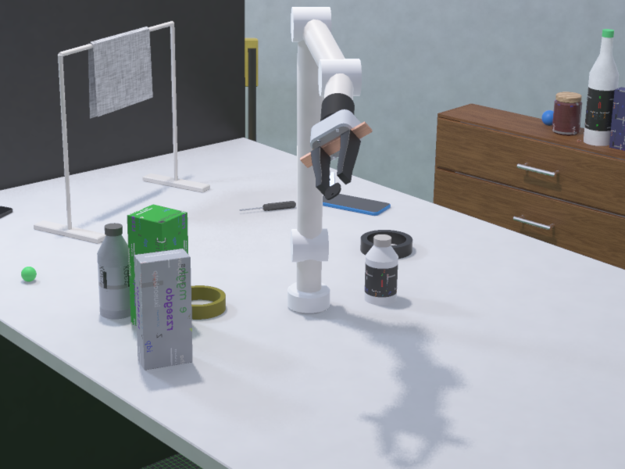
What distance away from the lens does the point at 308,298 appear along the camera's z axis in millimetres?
2171

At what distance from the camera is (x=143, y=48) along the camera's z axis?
2.626m

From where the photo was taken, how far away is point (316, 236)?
7.065ft

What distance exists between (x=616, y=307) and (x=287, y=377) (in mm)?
636

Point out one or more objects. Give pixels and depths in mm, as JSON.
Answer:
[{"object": "ball", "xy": [28, 273], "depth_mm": 2288}]

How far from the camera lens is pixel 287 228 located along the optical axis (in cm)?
258.5

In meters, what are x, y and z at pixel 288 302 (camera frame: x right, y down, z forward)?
(-0.041, 0.116, 2.199)

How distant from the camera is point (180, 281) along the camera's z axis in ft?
6.395

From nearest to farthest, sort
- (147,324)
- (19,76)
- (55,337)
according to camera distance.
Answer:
(147,324) < (55,337) < (19,76)

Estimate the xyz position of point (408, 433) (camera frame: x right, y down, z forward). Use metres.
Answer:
(0.135, 0.280, 1.801)

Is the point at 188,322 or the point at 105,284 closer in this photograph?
the point at 188,322

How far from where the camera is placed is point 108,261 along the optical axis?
6.952ft

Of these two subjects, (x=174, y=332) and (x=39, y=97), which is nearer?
(x=174, y=332)

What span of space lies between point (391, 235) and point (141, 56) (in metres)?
0.635

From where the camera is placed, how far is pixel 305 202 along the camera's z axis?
84.04 inches

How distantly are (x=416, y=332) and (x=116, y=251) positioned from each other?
0.516 meters

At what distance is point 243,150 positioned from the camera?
310.0 centimetres

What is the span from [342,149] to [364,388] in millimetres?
376
